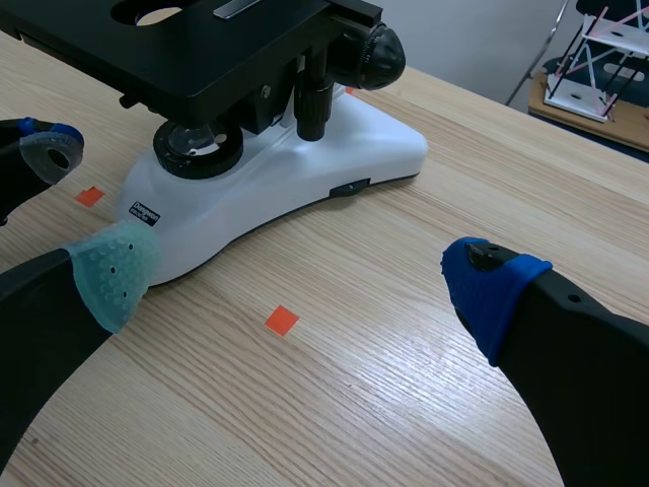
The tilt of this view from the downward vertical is 34°.
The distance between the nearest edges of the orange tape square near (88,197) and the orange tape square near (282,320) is 19.6 centimeters.
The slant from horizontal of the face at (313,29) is 88°.
